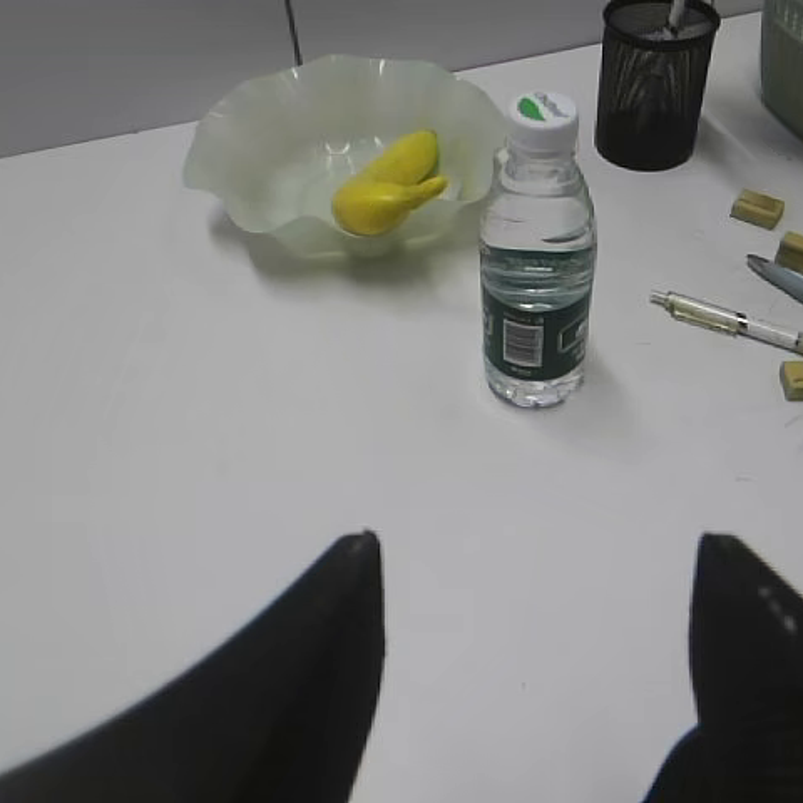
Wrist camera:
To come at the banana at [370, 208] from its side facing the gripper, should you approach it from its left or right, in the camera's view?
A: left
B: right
B
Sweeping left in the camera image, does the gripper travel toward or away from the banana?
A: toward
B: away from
A
